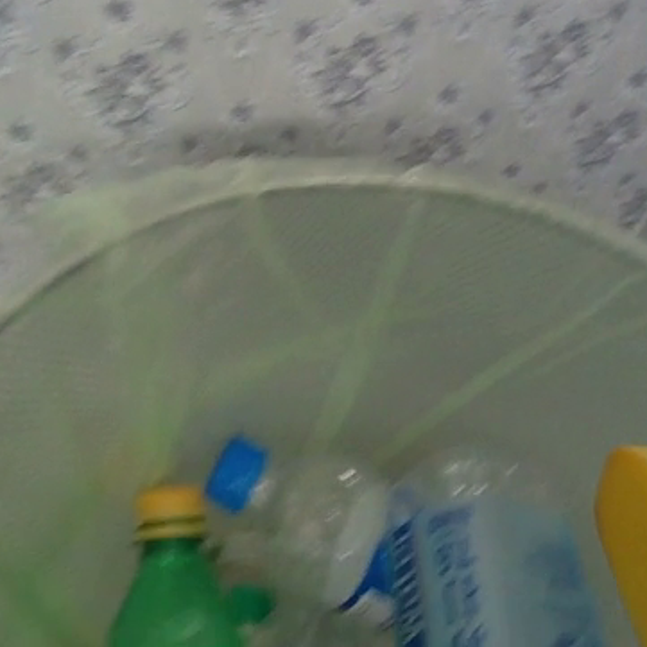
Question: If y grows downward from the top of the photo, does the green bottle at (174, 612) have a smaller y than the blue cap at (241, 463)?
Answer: no

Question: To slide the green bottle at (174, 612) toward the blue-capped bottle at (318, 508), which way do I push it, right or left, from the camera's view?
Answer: right

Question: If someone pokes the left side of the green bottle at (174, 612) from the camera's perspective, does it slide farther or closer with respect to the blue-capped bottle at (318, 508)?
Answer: closer

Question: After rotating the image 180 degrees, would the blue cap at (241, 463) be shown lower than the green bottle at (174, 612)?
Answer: yes

